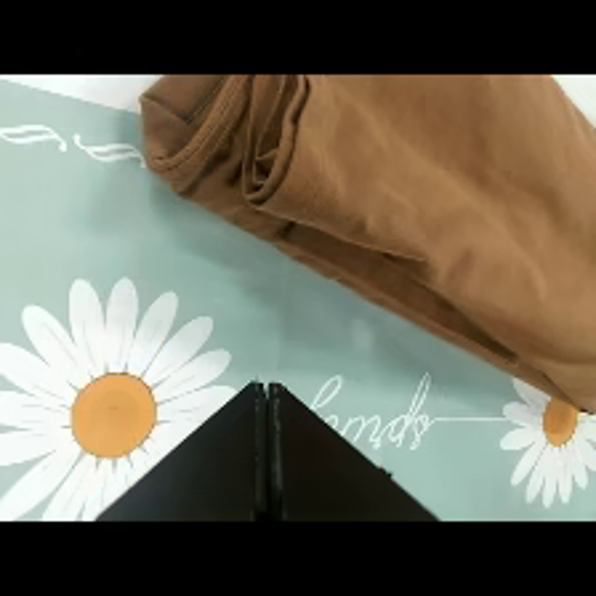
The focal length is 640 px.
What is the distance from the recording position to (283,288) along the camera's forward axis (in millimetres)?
318

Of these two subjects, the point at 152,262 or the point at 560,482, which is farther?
the point at 560,482

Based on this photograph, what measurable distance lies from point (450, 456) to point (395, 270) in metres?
0.127

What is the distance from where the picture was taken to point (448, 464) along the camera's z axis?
0.384 m

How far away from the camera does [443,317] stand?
1.164 feet

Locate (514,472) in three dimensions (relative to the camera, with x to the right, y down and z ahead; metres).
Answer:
(0.154, 0.107, 0.416)

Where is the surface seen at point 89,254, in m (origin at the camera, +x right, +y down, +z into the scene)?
(-0.079, -0.023, 0.269)

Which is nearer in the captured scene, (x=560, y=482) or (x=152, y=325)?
(x=152, y=325)

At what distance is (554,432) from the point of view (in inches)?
17.07

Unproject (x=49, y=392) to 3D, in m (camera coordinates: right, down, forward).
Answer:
(-0.095, 0.035, 0.264)

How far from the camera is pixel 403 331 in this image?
36.0 centimetres

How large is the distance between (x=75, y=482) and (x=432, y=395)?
20.5 cm

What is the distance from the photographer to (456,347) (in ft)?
1.249

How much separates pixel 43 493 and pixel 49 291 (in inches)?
3.32

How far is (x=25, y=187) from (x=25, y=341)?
6.2 cm

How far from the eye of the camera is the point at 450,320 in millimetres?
357

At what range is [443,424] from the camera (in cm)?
37.9

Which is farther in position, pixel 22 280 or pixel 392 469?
pixel 392 469

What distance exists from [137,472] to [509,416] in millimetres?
244

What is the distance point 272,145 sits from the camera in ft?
0.952

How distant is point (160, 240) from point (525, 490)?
0.297 meters
